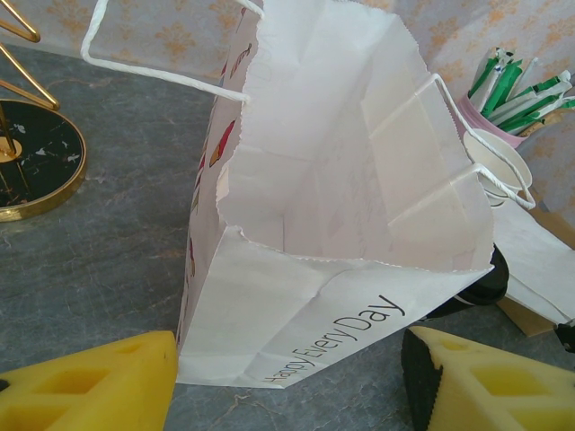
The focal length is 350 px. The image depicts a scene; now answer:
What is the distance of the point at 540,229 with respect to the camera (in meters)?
0.605

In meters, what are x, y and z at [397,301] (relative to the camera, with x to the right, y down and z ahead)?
(0.054, 0.040, 0.166)

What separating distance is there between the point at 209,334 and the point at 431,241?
0.135 metres

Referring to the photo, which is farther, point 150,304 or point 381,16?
point 150,304

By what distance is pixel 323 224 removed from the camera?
32.1cm

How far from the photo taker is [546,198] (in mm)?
773

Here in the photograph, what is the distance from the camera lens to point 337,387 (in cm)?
36.5

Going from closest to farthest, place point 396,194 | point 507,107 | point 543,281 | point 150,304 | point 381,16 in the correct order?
point 396,194 → point 381,16 → point 150,304 → point 507,107 → point 543,281

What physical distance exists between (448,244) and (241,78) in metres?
0.134

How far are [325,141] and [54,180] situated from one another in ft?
0.929

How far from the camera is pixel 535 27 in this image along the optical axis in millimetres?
614

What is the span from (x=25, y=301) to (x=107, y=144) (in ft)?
0.680

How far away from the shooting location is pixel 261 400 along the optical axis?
0.334 meters

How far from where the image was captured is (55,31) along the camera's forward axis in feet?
1.665

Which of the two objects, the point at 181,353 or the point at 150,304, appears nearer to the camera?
the point at 181,353

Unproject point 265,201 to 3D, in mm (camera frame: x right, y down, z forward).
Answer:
(-21, -17, 414)

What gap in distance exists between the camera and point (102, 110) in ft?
1.525

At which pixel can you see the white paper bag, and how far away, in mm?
(340, 180), 300 mm
